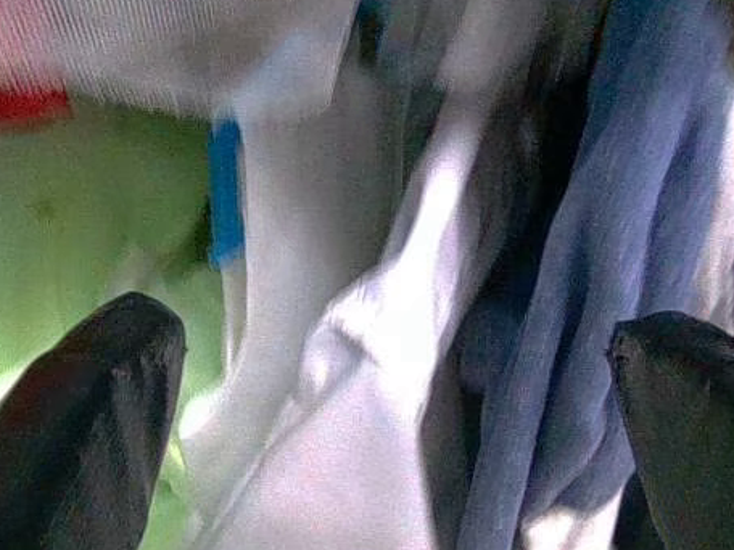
Query: Which object lies further away from the lens, the spot at (87, 473) or the spot at (707, 209)?
(A) the spot at (87, 473)
(B) the spot at (707, 209)
Result: B
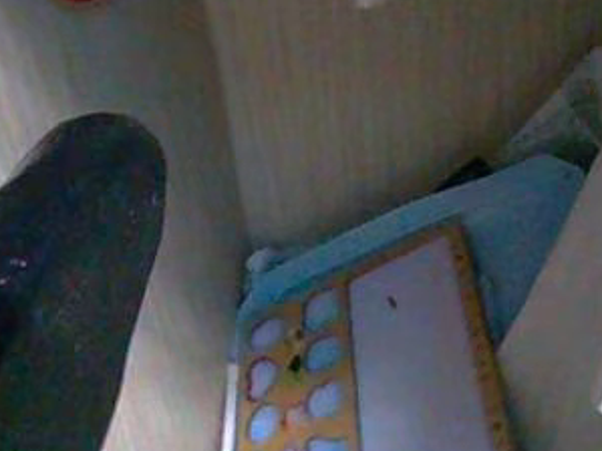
Query: Which object lies further away from the lens, the spot at (504, 41) or the spot at (27, 198)?
(A) the spot at (504, 41)
(B) the spot at (27, 198)
Result: A
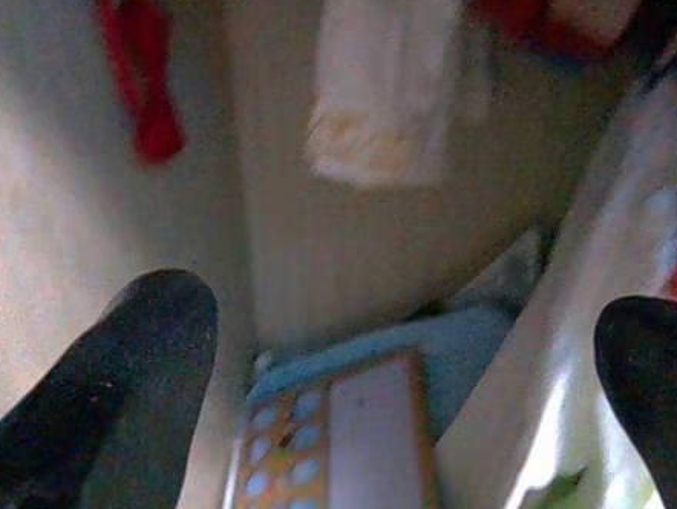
Query: Which object lies further away from the lens, the spot at (382, 118) or the spot at (634, 321)?
(A) the spot at (382, 118)
(B) the spot at (634, 321)
Result: A
